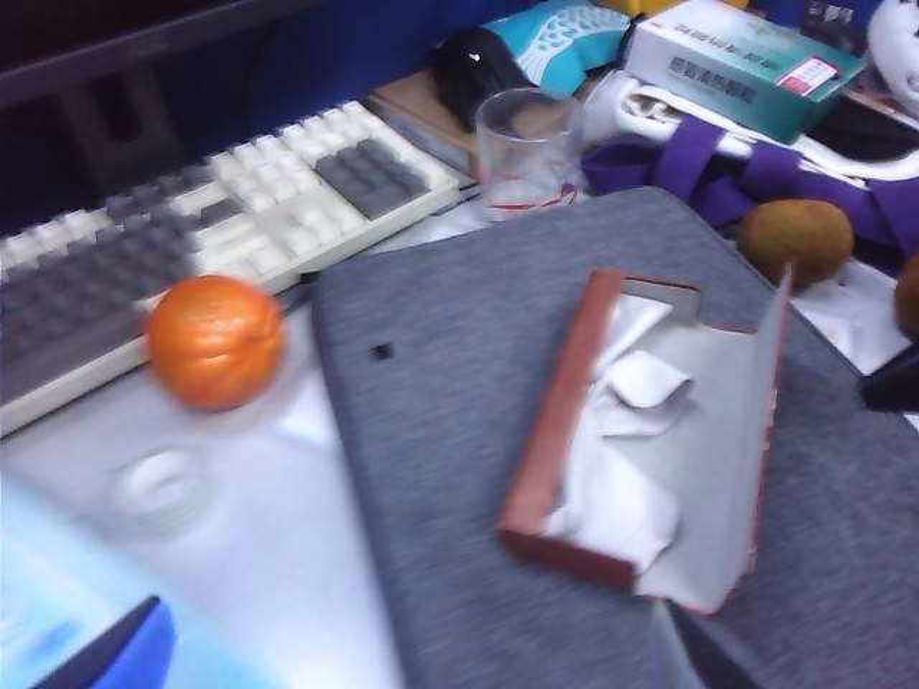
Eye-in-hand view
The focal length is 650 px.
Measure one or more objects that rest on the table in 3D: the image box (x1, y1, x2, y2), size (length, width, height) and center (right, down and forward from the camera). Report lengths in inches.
1. orange fruit: [145, 276, 286, 411]; [2.7, 2.1, 2.6]; [-5.3, 0.2, 15.0] in

